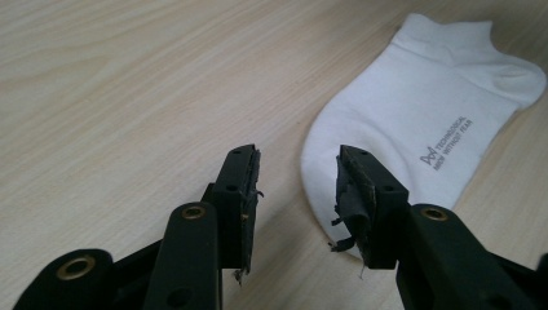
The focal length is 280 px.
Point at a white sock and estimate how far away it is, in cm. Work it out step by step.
Pixel: (423, 110)
Endpoints: (355, 79), (466, 182)
Size in the image = √((466 − 355)² + (182 − 79)²) = 151 px
Actual size ≈ 8.1 cm
Distance = focal length × actual size / size in the image = 280 × 8.1 / 151 = 15.0 cm
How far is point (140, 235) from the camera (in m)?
0.117
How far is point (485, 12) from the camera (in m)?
0.219
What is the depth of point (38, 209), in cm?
11.8
